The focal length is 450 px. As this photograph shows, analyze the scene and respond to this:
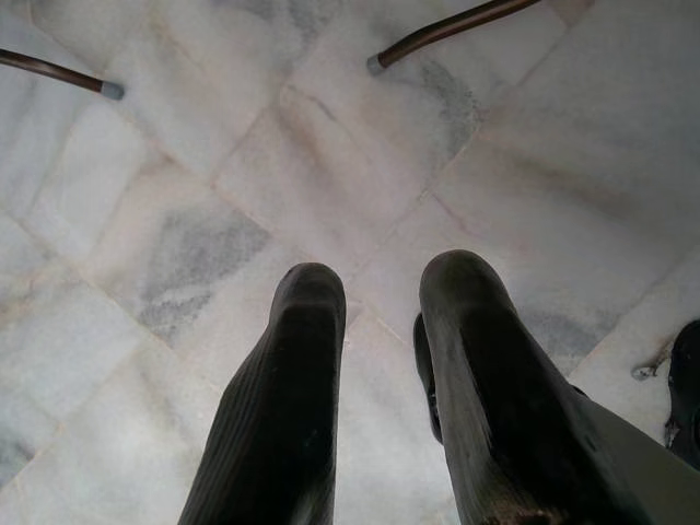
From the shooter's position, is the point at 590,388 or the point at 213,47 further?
the point at 213,47

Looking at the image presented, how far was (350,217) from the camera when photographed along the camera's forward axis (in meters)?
0.674

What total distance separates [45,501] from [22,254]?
0.422 metres

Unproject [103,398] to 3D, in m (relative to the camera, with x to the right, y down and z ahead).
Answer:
(-0.414, 0.228, 0.739)

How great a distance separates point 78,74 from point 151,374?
0.489 metres

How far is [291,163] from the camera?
0.690 meters

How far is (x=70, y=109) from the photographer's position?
755 mm

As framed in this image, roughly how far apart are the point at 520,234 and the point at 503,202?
5.1 centimetres

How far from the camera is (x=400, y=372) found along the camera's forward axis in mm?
659

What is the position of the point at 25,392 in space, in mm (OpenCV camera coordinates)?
(-560, 224, 762)

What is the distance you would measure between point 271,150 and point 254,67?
13.7 centimetres

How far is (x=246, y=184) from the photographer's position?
700 millimetres

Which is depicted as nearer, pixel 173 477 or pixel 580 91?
pixel 580 91

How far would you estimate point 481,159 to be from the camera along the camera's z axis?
647mm

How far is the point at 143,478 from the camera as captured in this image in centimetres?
72.5

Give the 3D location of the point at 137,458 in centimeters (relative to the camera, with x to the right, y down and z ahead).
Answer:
(-35.3, 32.3, 72.8)

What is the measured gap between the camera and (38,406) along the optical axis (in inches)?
29.84

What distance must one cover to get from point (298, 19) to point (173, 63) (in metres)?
0.217

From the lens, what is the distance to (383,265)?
2.180 feet

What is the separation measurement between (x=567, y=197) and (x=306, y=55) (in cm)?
44.3

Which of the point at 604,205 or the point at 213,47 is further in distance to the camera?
the point at 213,47
